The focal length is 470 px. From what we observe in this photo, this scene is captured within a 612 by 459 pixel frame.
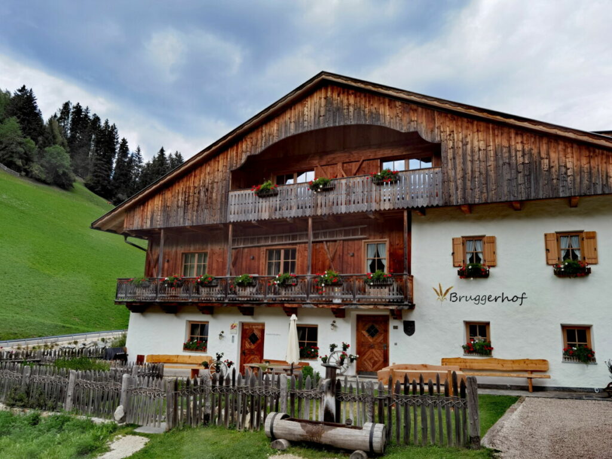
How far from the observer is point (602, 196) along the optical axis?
1491 centimetres

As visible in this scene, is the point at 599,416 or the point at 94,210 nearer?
the point at 599,416

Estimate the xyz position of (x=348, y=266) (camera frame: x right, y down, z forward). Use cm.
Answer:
(168, 149, 1875)

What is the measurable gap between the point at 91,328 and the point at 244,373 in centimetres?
1789

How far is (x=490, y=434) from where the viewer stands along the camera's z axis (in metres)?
8.54

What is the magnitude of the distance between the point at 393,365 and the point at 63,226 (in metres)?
48.9

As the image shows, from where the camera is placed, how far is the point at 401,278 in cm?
1627

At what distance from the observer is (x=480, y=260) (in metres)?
16.4

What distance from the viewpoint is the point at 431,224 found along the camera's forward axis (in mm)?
17125

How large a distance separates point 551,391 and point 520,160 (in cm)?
728

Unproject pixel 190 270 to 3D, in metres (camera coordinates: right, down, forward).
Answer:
(-5.51, 1.96, 22.50)

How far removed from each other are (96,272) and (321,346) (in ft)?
106

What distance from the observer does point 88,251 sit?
48438 mm

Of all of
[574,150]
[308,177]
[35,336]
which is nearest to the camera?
[574,150]

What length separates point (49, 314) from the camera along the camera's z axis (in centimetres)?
3127

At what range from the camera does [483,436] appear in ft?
28.0

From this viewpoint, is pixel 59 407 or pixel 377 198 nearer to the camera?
pixel 59 407

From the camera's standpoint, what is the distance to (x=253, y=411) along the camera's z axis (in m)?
9.26

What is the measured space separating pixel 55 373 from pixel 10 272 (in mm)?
27775

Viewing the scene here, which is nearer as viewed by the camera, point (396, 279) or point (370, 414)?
point (370, 414)

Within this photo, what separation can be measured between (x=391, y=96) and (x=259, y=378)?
12146 millimetres

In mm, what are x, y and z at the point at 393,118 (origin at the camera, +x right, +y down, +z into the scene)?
(3268, -4161, 17547)

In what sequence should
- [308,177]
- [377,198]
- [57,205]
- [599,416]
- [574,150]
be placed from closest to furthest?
[599,416] < [574,150] < [377,198] < [308,177] < [57,205]
